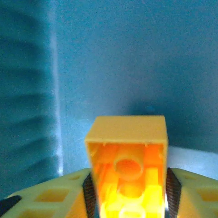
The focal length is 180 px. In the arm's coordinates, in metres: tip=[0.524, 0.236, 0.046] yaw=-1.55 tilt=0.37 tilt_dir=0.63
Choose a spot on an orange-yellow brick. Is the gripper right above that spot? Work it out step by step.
Orange-yellow brick: pixel (128, 136)
Spot straight below the gripper: (131, 176)
Error right in the picture ≈ 0.003 m
Error up in the picture ≈ 0.027 m
Picture right, in the arm's axes = (cos(yaw), sin(yaw)) = (cos(-1.55), sin(-1.55)) = (0.021, -1.000)
Picture up, in the arm's axes = (-sin(yaw), cos(yaw)) = (1.000, 0.021)
Move = error right · picture right + error up · picture up = 0.003 · (0.021, -1.000) + 0.027 · (1.000, 0.021) = (0.027, -0.002) m
Target = tip + move = (0.524, 0.236) + (0.027, -0.002) = (0.551, 0.234) m
Distance to move = √(0.027² + (-0.002)²) = 0.027 m
Lined up (within 0.02 m)? 0.027 ≥ 0.02, so no
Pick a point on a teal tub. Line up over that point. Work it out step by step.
Teal tub: pixel (173, 59)
Spot straight below the gripper: (131, 176)
Error right in the picture ≈ 0.020 m
Error up in the picture ≈ 0.062 m
Picture right, in the arm's axes = (cos(yaw), sin(yaw)) = (cos(-1.55), sin(-1.55)) = (0.021, -1.000)
Picture up, in the arm's axes = (-sin(yaw), cos(yaw)) = (1.000, 0.021)
Move = error right · picture right + error up · picture up = 0.020 · (0.021, -1.000) + 0.062 · (1.000, 0.021) = (0.062, -0.019) m
Target = tip + move = (0.524, 0.236) + (0.062, -0.019) = (0.586, 0.217) m
Distance to move = √(0.062² + (-0.019)²) = 0.065 m
Lined up to begin with (within 0.02 m)? 0.065 ≥ 0.02, so no
